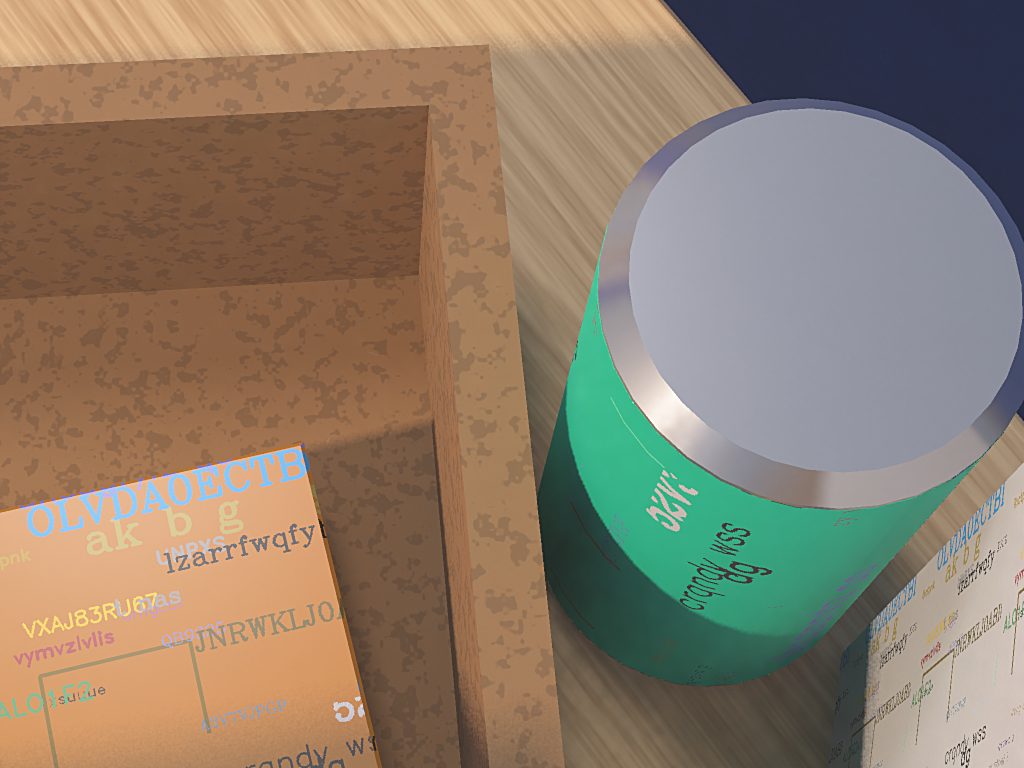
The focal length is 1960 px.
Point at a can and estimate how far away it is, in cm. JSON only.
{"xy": [774, 384], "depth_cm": 27.9}
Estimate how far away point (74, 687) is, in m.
0.345
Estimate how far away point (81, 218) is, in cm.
37.3
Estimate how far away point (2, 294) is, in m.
0.401
